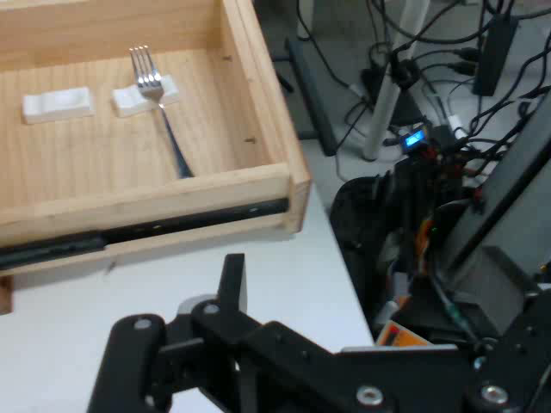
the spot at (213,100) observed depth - 63.6 cm
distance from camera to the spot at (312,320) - 52.1 cm
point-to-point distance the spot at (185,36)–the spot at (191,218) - 28.0 cm
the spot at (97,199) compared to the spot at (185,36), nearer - the spot at (97,199)
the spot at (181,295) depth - 53.2 cm
